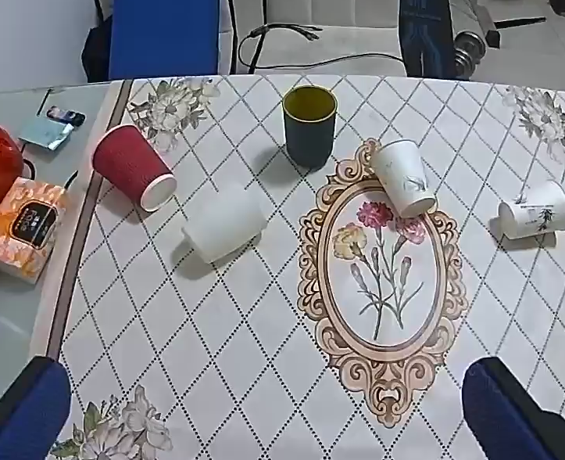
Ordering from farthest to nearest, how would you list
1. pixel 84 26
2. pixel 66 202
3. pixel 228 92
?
pixel 84 26, pixel 228 92, pixel 66 202

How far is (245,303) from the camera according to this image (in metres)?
0.600

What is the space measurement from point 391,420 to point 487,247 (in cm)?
27.5

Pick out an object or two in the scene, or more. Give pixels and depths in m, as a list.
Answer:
- plain white cup (225,225): 0.593 m
- red cup (133,178): 0.632 m
- orange box (26,228): 0.605 m
- dark green cup (309,126): 0.626 m
- patterned tablecloth (229,361): 0.561 m

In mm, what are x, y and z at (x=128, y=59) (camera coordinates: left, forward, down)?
(411, 1186, -458)

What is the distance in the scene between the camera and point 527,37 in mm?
2057

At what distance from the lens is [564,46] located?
6.661 ft

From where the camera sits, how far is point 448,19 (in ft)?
5.941

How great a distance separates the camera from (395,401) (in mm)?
528

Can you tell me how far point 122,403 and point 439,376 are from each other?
0.384 meters

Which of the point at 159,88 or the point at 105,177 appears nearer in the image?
the point at 105,177

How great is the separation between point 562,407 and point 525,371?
72 millimetres

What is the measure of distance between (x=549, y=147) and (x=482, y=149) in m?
0.134

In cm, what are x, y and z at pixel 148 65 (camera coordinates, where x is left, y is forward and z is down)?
(35.5, 118.9, -43.7)

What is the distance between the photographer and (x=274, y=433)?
0.514 m

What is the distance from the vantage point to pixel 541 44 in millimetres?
2032

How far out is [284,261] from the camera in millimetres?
630

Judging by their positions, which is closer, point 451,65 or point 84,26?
point 84,26
